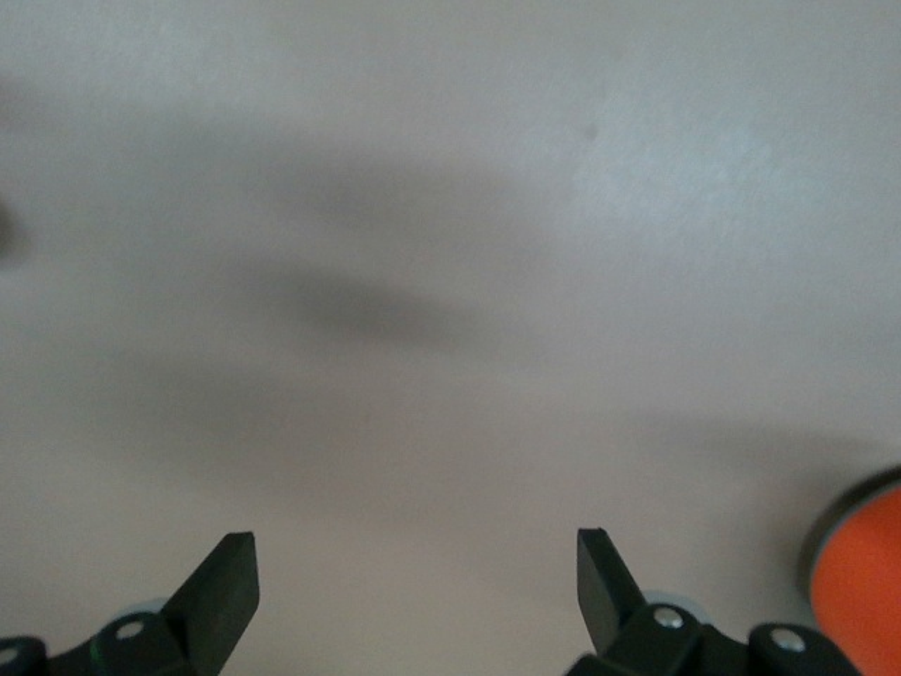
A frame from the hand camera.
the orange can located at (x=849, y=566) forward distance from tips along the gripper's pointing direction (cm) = 19
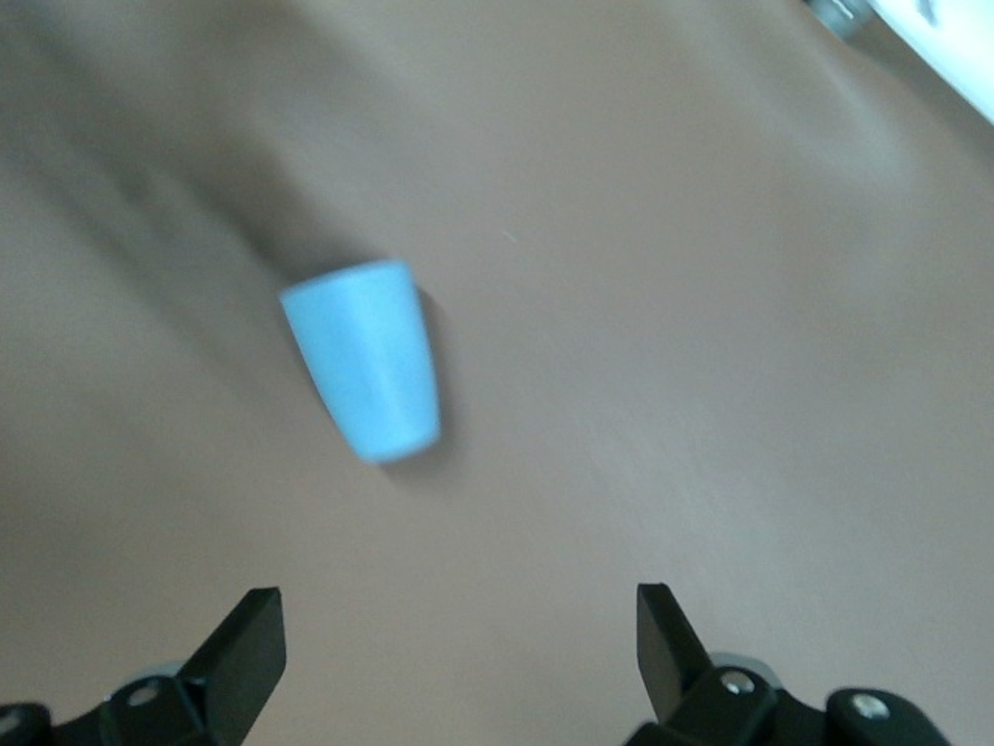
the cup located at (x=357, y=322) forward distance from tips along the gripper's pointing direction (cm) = 18
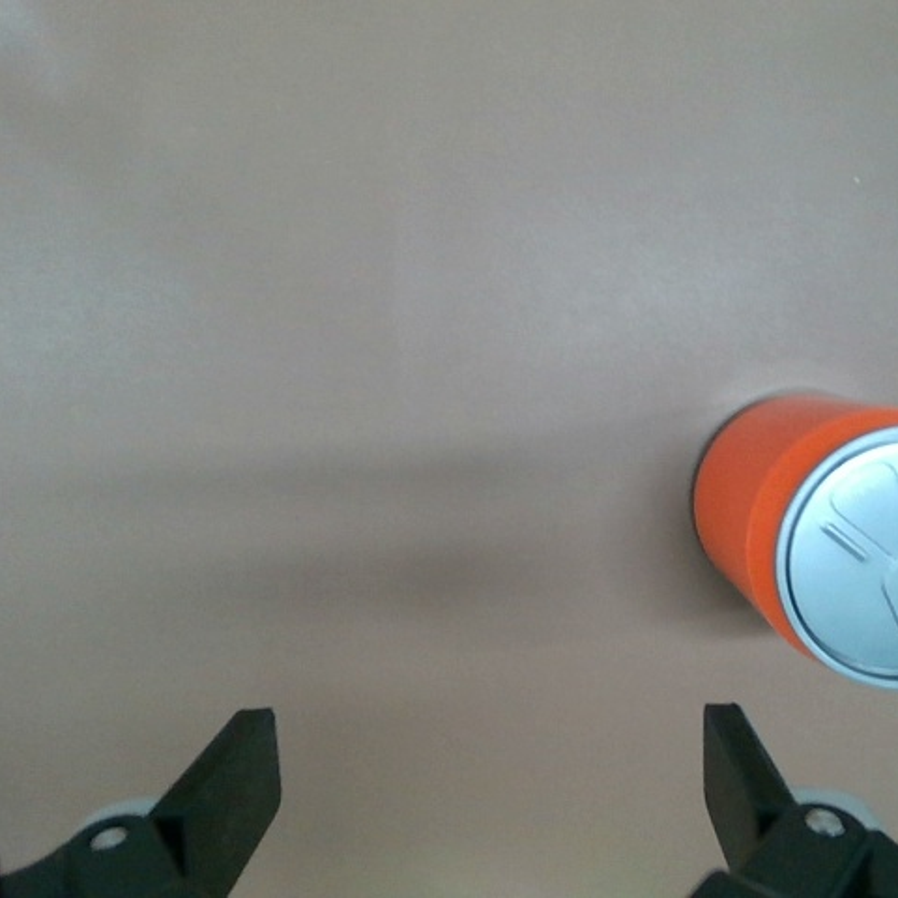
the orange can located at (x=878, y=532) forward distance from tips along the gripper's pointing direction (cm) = 27
